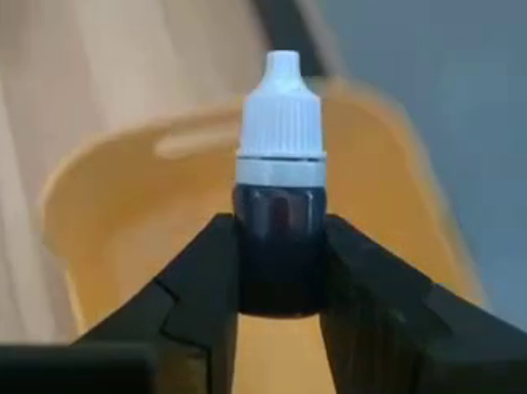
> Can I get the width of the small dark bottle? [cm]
1.6 centimeters
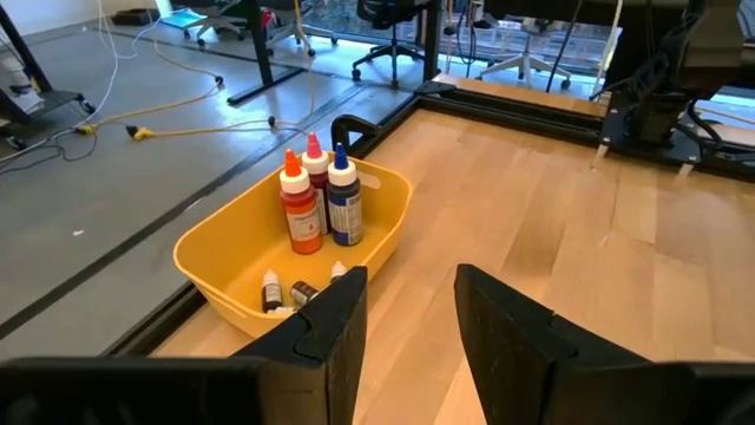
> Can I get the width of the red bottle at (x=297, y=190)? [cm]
3.3 centimeters
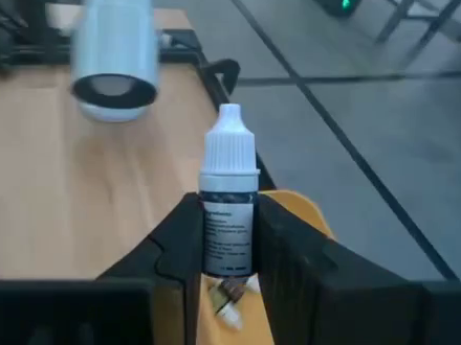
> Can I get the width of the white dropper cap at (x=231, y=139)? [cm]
1.4 centimeters
